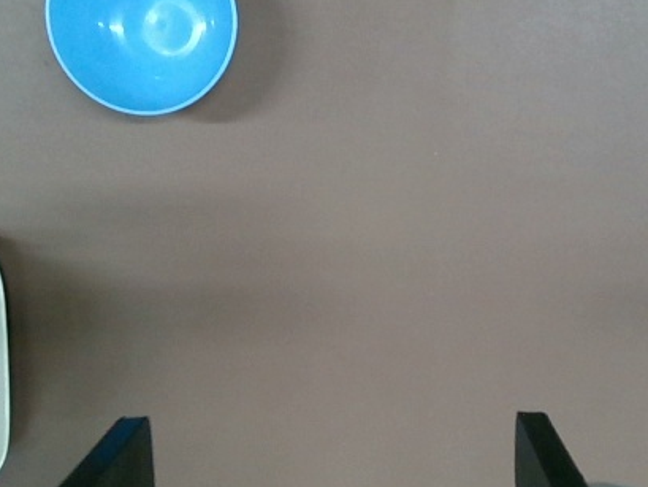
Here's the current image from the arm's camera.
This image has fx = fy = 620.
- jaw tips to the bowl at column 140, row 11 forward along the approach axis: 32.3 cm
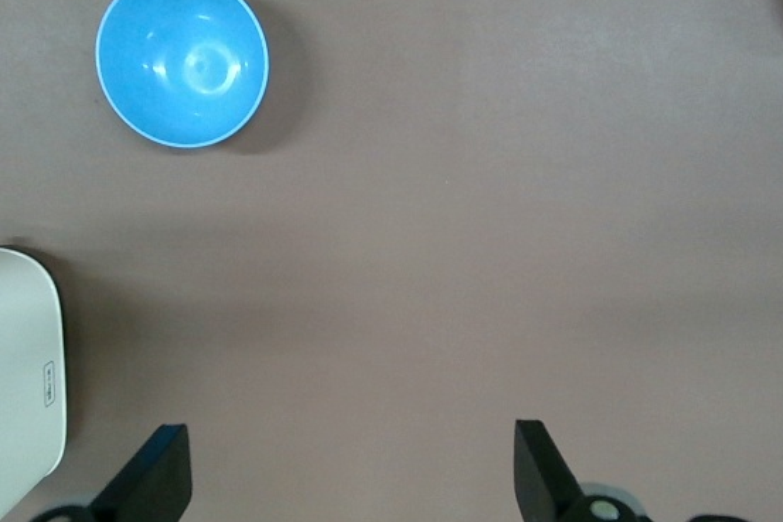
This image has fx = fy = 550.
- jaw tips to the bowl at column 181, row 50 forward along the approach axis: 31.9 cm
